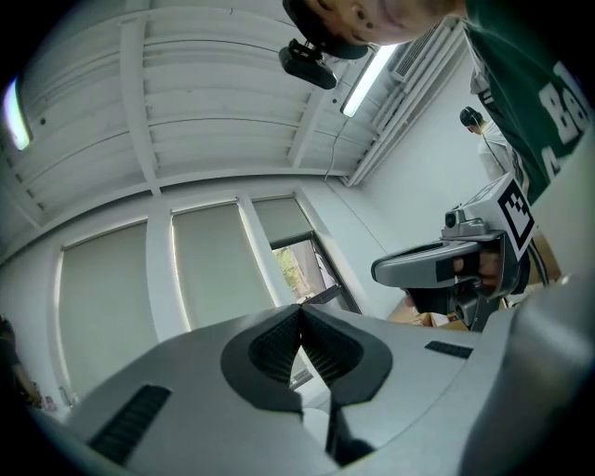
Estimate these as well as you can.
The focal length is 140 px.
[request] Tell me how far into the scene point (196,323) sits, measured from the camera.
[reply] approx. 34.5 in
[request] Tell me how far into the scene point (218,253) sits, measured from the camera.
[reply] approx. 48.2 in
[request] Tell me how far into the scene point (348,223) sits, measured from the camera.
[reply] approx. 72.8 in
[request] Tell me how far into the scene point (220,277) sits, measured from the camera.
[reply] approx. 44.6 in
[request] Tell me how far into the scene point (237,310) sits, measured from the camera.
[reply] approx. 41.4 in
